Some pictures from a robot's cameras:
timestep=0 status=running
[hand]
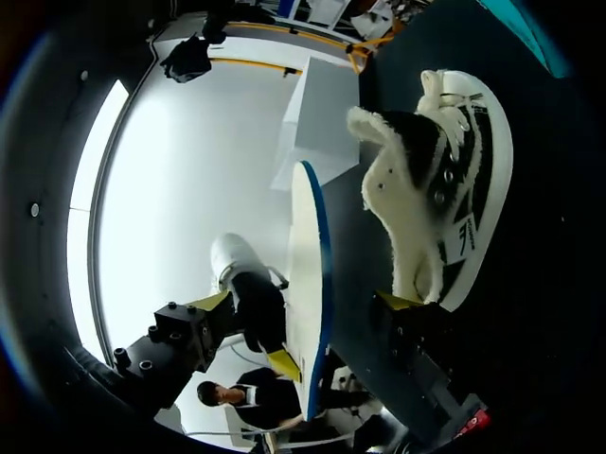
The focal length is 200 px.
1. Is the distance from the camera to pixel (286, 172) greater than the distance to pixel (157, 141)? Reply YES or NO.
NO
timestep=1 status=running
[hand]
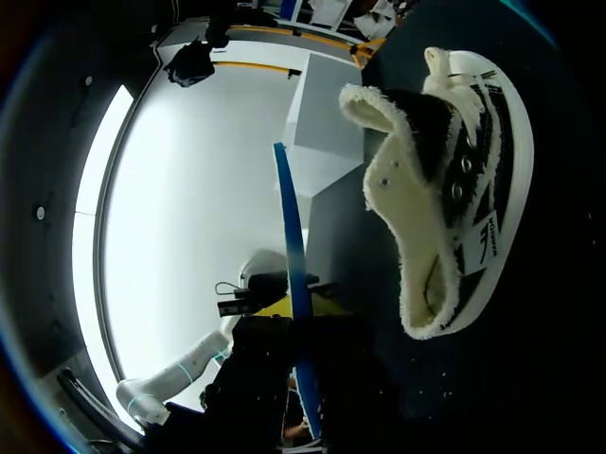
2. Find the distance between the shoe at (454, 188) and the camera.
roughly 0.08 m
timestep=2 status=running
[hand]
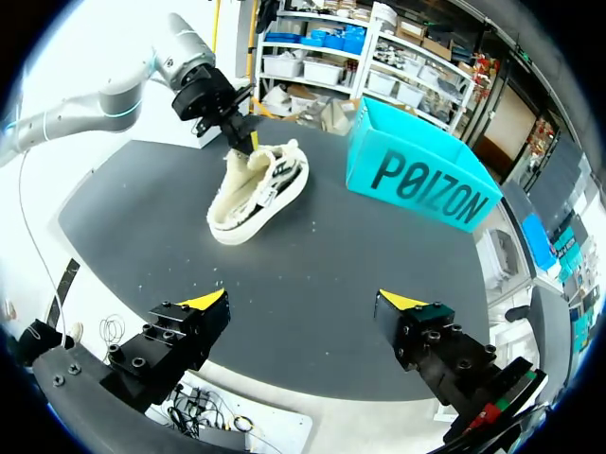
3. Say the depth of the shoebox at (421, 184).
roughly 0.37 m
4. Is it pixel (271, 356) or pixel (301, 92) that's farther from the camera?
pixel (301, 92)
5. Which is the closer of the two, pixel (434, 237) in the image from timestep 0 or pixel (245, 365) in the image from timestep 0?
pixel (434, 237) in the image from timestep 0
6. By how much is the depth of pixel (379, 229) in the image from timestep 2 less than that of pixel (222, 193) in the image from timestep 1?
1.06 m
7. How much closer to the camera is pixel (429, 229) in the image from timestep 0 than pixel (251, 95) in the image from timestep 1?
1.41 m
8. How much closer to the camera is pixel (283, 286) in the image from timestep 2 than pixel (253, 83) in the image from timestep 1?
1.25 m
